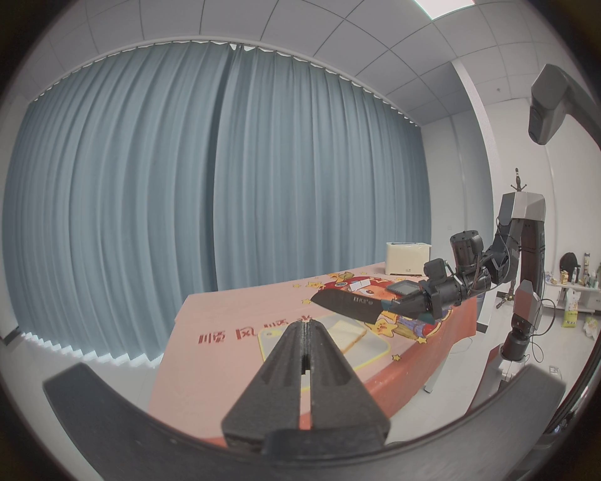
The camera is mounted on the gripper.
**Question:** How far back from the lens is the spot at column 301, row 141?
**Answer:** around 128.4 cm

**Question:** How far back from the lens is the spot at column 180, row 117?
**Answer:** around 83.0 cm

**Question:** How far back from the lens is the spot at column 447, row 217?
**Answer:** around 212.6 cm

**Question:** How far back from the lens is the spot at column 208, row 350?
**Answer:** around 28.3 cm

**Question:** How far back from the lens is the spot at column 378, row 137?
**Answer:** around 170.6 cm

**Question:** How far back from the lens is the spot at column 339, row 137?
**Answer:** around 145.0 cm

